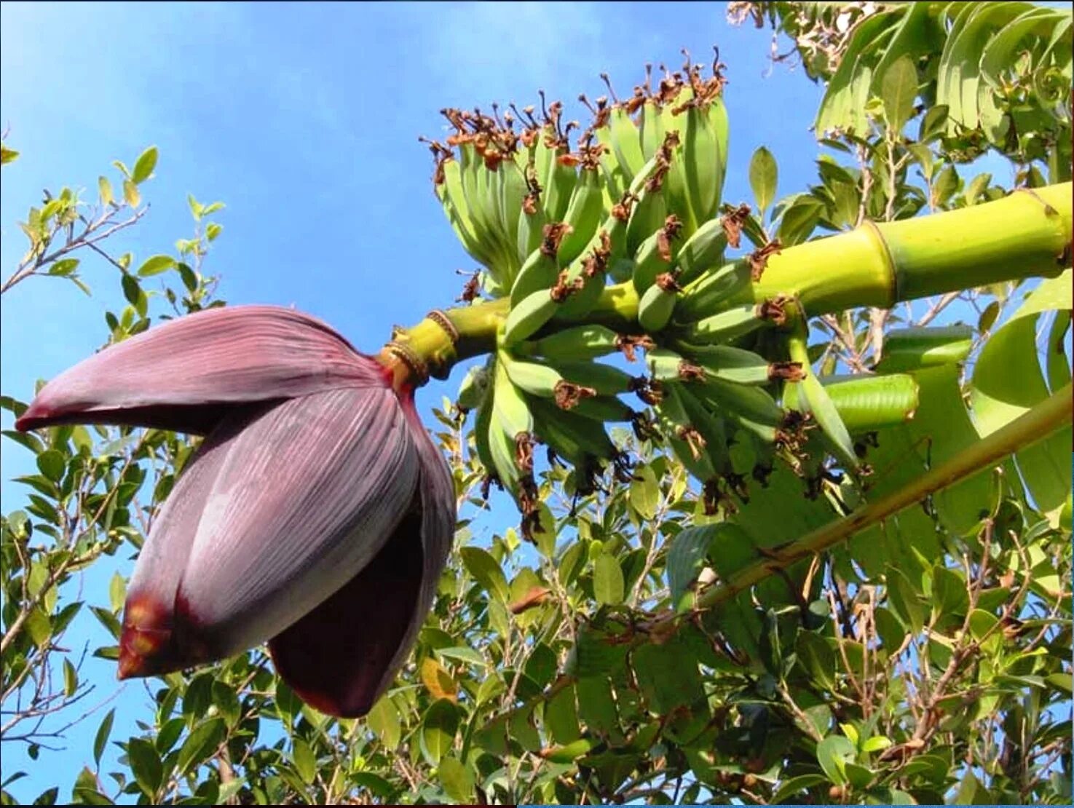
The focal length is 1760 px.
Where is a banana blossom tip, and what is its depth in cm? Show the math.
Pixel: (274, 499)
Edge pixels: (167, 322), (387, 686)
Span in the image = sqrt((387 - 167)^2 + (686 - 322)^2) = 425 px
Physical span ≈ 27.8 cm
Depth = focal length * physical span / span in the image = 1760 * 27.8 / 425 = 115.1 cm
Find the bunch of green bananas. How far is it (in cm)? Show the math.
Pixel: (644, 250)
Edge pixels: (531, 108), (728, 501)
Span in the image = sqrt((728 - 531)^2 + (501 - 108)^2) = 440 px
Physical span ≈ 32.4 cm
Depth = focal length * physical span / span in the image = 1760 * 32.4 / 440 = 129.6 cm
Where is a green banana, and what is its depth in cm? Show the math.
Pixel: (705, 146)
Edge pixels: (703, 221), (713, 65)
Span in the image = sqrt((713 - 703)^2 + (221 - 65)^2) = 156 px
Physical span ≈ 11.9 cm
Depth = focal length * physical span / span in the image = 1760 * 11.9 / 156 = 134.3 cm
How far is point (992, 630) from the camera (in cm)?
155.2
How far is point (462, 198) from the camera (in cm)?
137.6
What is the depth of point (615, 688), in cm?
156.8
